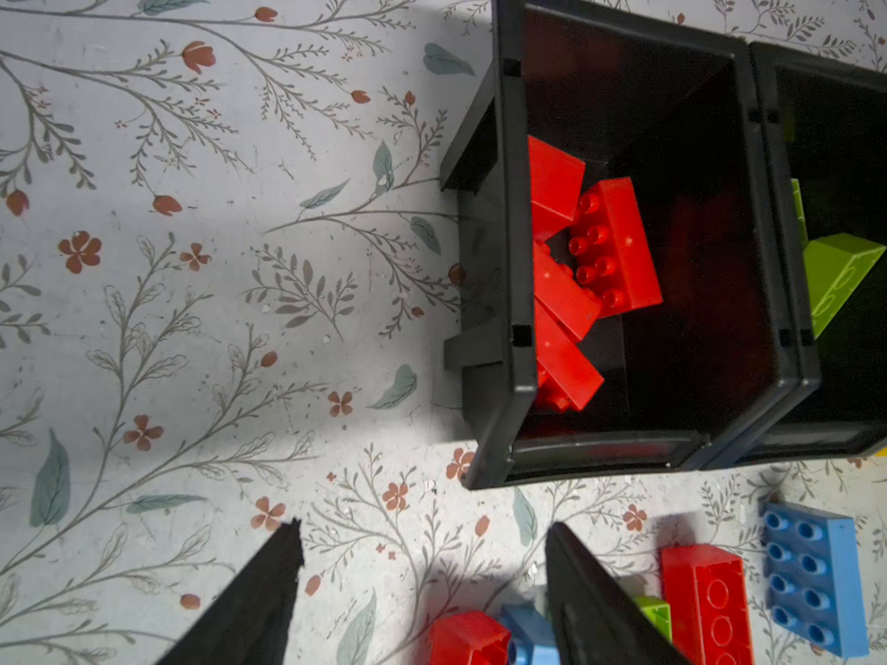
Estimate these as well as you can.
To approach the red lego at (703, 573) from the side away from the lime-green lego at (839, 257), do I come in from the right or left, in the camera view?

Left.

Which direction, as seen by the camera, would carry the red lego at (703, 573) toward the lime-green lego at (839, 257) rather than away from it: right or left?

Right.

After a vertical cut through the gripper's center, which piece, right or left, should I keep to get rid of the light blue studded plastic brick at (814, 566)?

Left.

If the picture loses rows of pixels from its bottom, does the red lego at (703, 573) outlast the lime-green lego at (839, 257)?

No.

